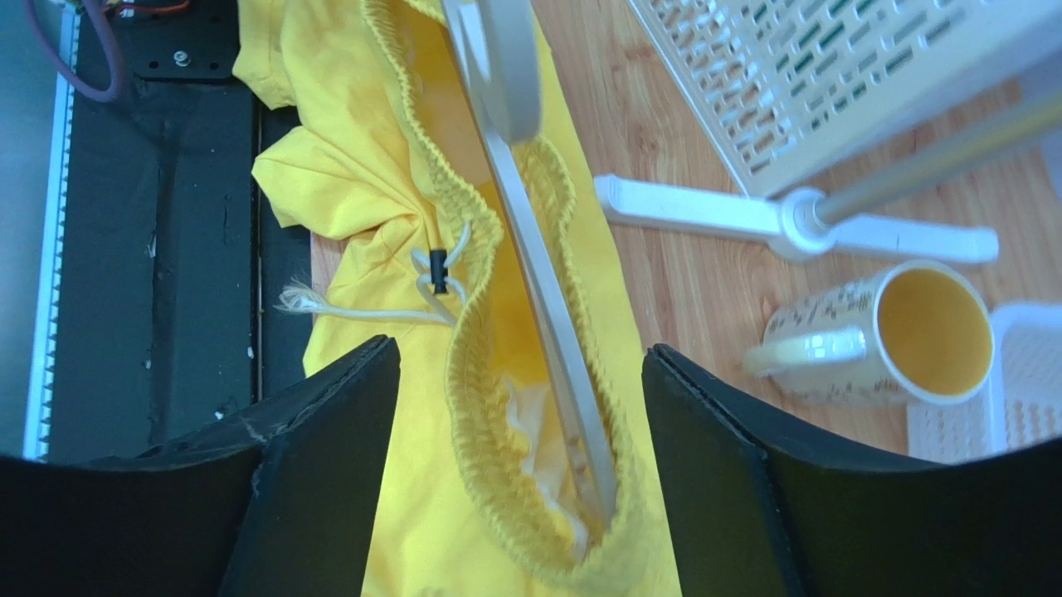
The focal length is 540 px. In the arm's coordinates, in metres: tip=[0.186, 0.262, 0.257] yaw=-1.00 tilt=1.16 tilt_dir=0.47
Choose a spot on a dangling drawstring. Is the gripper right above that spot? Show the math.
Dangling drawstring: pixel (377, 315)
Going straight down, the gripper lands at: (451, 409)
Error right in the image ≈ -0.052 m
Error up in the image ≈ 0.056 m
Image right, in the arm's axes = (cos(yaw), sin(yaw)) = (cos(-1.00), sin(-1.00)) = (0.540, -0.841)
Image up, in the arm's axes = (-sin(yaw), cos(yaw)) = (0.841, 0.540)
Move = error right * image right + error up * image up = -0.052 * (0.540, -0.841) + 0.056 * (0.841, 0.540) = (0.019, 0.074) m
New position = tip + move = (0.186, 0.262) + (0.019, 0.074) = (0.205, 0.336) m
Length of the move = sqrt(0.019^2 + 0.074^2) = 0.076 m
Lined up (within 0.02 m)? 0.076 >= 0.02, so no
